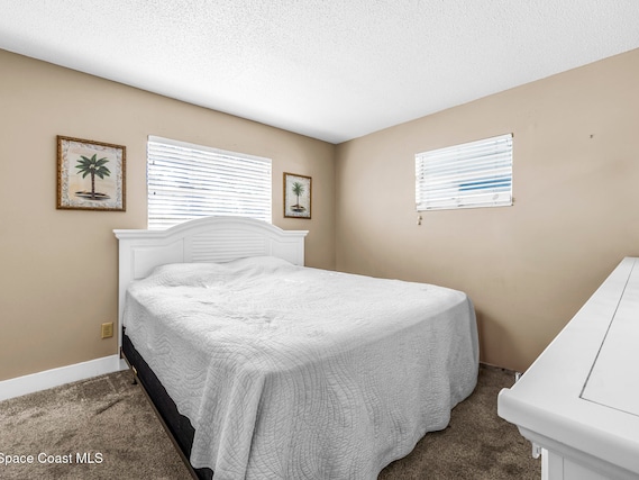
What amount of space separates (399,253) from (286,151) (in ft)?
5.83

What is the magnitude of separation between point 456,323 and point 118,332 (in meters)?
2.60

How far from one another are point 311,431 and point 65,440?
153 centimetres

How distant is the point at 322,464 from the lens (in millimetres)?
1088

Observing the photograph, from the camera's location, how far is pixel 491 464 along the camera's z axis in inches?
60.9

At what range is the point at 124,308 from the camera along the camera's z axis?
8.18 feet

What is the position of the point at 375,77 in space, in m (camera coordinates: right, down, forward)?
(0.44, -1.29, 2.47)

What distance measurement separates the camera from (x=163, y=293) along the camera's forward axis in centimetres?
201

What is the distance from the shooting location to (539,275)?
256cm

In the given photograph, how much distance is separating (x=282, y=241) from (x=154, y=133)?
163 centimetres

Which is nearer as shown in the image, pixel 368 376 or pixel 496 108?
pixel 368 376

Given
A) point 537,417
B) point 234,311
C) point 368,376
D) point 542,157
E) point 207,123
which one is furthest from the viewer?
point 207,123

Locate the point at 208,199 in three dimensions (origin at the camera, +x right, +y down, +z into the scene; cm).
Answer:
(-113, -41, 311)

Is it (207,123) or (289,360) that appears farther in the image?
(207,123)

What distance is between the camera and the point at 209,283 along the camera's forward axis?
7.90 ft

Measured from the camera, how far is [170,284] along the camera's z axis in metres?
2.30

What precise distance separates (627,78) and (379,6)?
1851 mm

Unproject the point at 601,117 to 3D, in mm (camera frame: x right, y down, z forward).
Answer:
(2011, -875, 2291)

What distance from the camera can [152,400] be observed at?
5.71ft

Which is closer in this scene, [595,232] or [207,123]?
[595,232]

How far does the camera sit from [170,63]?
2241 mm

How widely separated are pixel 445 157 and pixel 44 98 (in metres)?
3.38

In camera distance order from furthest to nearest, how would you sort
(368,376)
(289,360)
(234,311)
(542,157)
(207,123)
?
(207,123)
(542,157)
(234,311)
(368,376)
(289,360)
